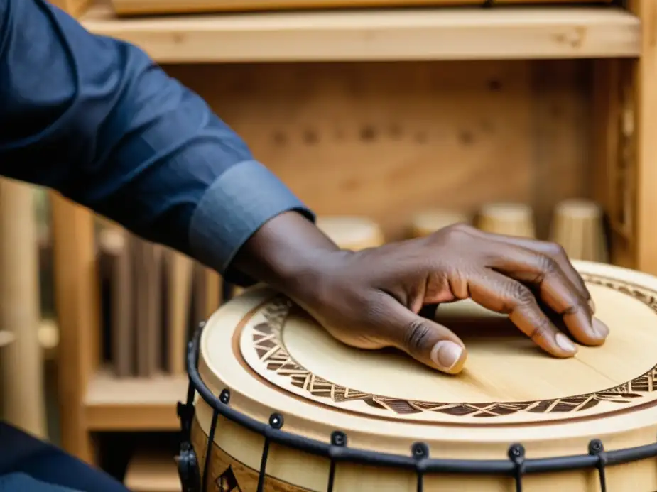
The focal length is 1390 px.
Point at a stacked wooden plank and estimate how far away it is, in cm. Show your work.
Position in the image: (150, 302)
Endpoints: (138, 237), (163, 372)
Span in pixels = √((163 − 138)² + (372 − 237)²) = 137 px
True span ≈ 15.0 cm
Depth = focal length × true span / span in pixels = 1390 × 15.0 / 137 = 152.2 cm
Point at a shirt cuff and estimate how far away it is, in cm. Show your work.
Position in the image: (237, 215)
Endpoints: (198, 258), (273, 175)
Span in pixels = √((273 − 198)² + (258 − 175)²) = 112 px
True span ≈ 9.1 cm
Depth = focal length × true span / span in pixels = 1390 × 9.1 / 112 = 112.9 cm
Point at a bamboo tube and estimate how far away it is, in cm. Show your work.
Position in the image: (507, 219)
Endpoints: (479, 216), (534, 223)
Span in pixels = √((534 − 479)² + (223 − 216)²) = 55 px
True span ≈ 6.0 cm
Depth = focal length × true span / span in pixels = 1390 × 6.0 / 55 = 151.6 cm
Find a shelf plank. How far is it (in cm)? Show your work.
Position in the image: (376, 35)
Endpoints: (93, 31), (638, 31)
Span in pixels = 638 − 93 = 545 px
True span ≈ 53.4 cm
Depth = focal length × true span / span in pixels = 1390 × 53.4 / 545 = 136.2 cm
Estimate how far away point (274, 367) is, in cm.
100.8
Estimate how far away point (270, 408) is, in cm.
95.5
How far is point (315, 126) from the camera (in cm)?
159.9
